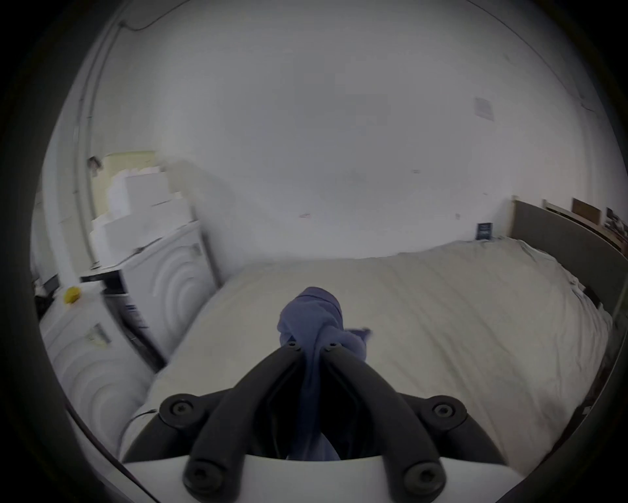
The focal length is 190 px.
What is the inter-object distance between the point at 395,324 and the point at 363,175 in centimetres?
75.1

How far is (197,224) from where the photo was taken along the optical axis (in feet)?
2.97

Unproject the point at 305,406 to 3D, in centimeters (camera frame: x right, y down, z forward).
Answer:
(-0.5, 8.2, 7.7)

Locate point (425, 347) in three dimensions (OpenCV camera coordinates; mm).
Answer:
(316, 272, 421)

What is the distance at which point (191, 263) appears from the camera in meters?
0.82

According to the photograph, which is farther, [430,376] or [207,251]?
[207,251]

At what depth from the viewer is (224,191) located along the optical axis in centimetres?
96.1

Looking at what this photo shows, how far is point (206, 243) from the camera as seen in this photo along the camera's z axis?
108.1cm

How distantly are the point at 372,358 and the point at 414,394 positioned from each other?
0.509ft

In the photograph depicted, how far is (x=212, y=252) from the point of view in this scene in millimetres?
1105

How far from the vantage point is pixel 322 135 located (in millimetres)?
845

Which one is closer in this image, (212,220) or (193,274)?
(193,274)

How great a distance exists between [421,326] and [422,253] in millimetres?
582

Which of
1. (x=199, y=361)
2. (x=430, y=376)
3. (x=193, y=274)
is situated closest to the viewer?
(x=430, y=376)

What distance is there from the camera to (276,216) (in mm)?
1015

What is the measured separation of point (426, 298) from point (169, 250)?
1092mm

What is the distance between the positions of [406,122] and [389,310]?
0.98 m

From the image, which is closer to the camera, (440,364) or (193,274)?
(440,364)

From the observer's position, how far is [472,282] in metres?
0.62

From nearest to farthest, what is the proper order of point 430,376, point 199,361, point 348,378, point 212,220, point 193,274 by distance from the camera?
1. point 348,378
2. point 430,376
3. point 199,361
4. point 193,274
5. point 212,220

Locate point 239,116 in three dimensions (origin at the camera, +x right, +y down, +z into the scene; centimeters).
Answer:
(-41.7, -75.5, 79.6)

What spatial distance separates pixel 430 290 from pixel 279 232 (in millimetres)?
825

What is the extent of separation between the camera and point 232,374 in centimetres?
41.7
